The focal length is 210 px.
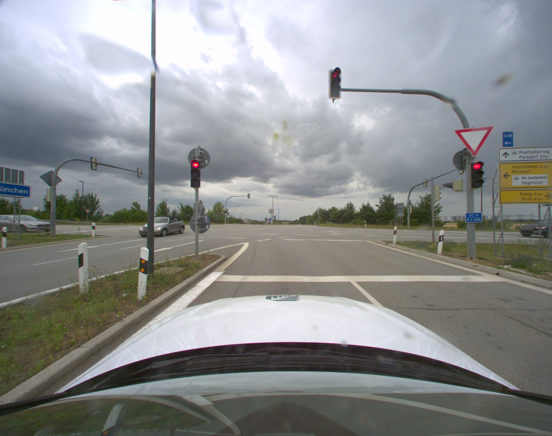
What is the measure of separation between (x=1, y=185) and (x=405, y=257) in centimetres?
2116

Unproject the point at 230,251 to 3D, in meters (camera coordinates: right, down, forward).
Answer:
(-2.14, 1.49, 8.98)

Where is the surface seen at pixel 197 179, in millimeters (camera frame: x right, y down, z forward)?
(-2710, -1198, 6810)

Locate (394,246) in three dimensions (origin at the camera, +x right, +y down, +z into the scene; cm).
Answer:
(589, 153, 1062)

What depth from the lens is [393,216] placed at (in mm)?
39641

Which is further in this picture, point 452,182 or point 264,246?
point 264,246

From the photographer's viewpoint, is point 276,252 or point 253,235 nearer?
point 276,252

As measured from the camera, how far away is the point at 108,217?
3804cm

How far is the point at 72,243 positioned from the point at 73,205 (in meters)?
37.3

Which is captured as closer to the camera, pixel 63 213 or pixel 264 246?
pixel 264 246

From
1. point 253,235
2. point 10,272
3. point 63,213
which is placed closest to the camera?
point 10,272

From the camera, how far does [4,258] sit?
7.92 m

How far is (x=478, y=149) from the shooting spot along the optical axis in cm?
728

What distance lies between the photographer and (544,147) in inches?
331

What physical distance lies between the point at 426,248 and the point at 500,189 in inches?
152

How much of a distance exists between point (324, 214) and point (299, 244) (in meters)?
38.9

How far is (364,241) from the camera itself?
42.1ft

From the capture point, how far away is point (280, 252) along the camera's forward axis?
900 centimetres

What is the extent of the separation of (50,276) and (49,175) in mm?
13965

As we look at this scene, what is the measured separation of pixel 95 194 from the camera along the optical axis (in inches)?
1571

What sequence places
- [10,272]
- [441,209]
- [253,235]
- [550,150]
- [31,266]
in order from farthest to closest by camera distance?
[441,209] > [253,235] > [550,150] > [31,266] > [10,272]

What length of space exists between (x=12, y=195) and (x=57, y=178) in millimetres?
2796

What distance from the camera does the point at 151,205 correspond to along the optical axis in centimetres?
490
